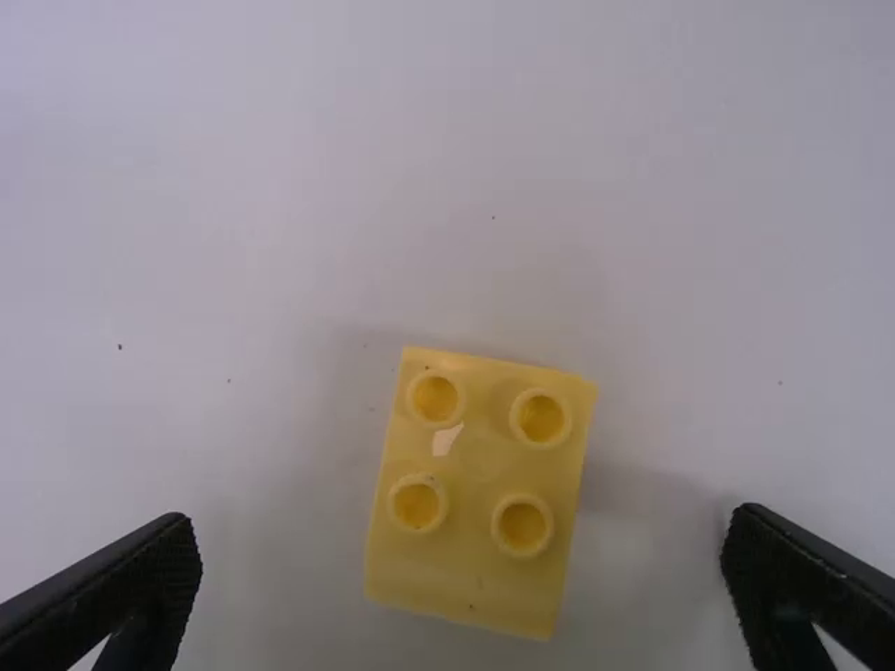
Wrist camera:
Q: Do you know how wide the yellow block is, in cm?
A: 3 centimeters
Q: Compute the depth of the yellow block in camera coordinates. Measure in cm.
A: 9 centimeters
